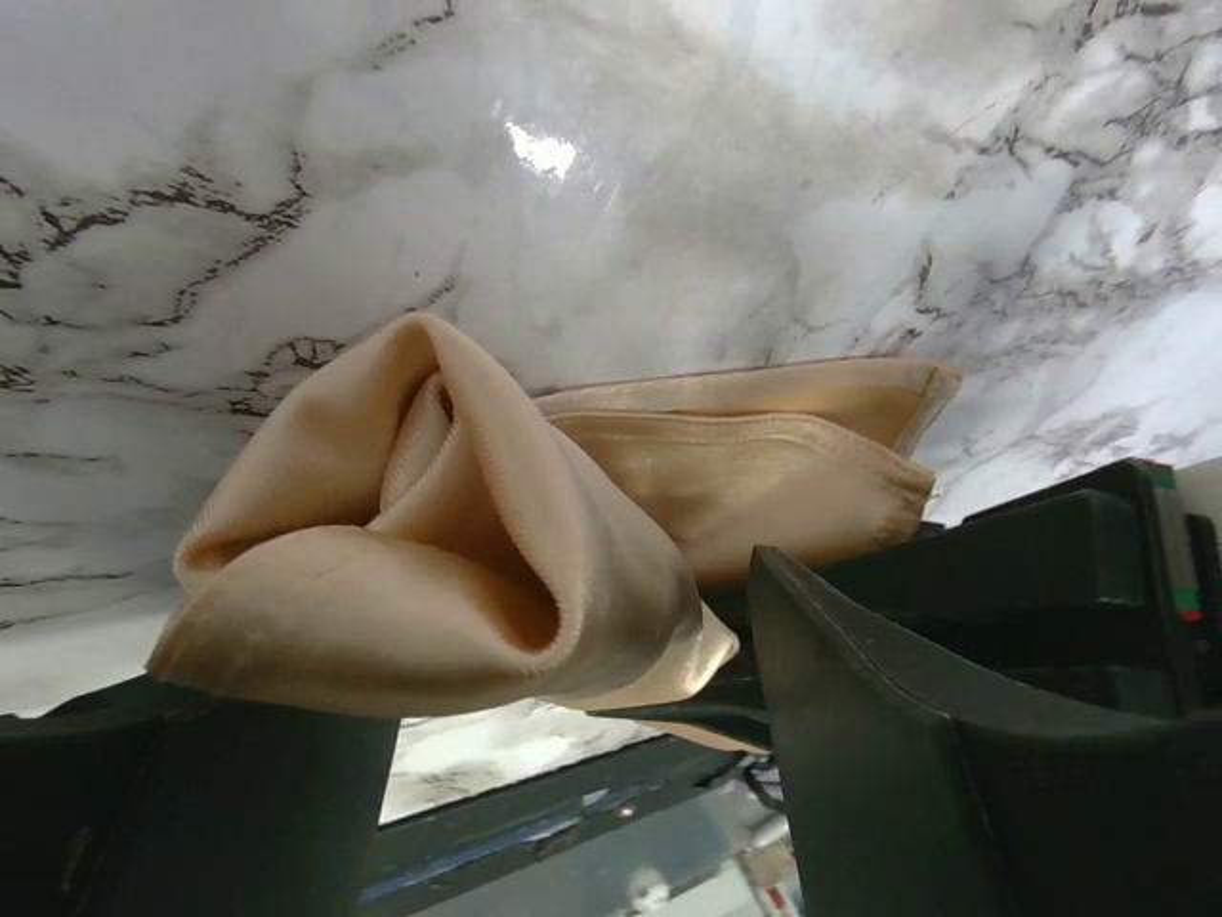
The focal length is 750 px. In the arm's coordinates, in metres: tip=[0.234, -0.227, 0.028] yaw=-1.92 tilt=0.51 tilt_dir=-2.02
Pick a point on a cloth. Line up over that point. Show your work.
Cloth: pixel (426, 543)
Where the gripper would land: (547, 501)
Offset right in the image ≈ -0.027 m
Offset up in the image ≈ 0.067 m, ignoring height (the point only appears below the landing spot because of the viewpoint)
Image right, in the arm's axes = (cos(yaw), sin(yaw)) = (cos(-1.92), sin(-1.92)) = (-0.342, -0.940)
Image up, in the arm's axes = (-sin(yaw), cos(yaw)) = (0.940, -0.342)
Move = offset right * image right + offset up * image up = -0.027 * (-0.342, -0.940) + 0.067 * (0.940, -0.342) = (0.072, 0.002) m
Target = tip + move = (0.234, -0.227) + (0.072, 0.002) = (0.306, -0.225) m
Distance to move = sqrt(0.072^2 + 0.002^2) = 0.072 m
Already lined up (within 0.02 m)? 0.072 >= 0.02, so no
